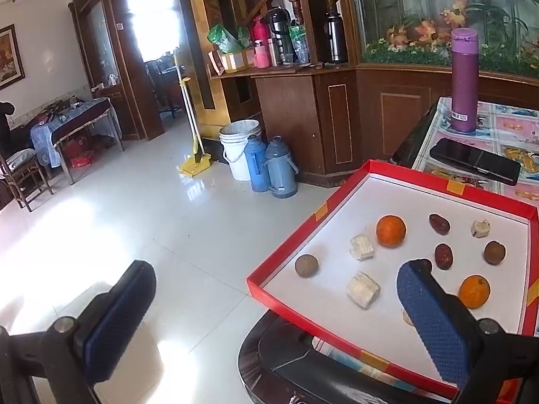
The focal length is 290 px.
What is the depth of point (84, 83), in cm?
394.9
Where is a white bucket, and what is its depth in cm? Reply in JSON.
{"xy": [238, 155], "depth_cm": 198.0}
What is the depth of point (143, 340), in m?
1.05
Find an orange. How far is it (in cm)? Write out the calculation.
Position in the image: (392, 231)
Edge pixels: (391, 214), (391, 248)
Size in the image = 248 - 214 = 34 px
True size ≈ 3.5 cm
Depth = focal length * true size / size in the image = 290 * 3.5 / 34 = 29.9 cm
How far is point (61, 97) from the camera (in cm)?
367.2
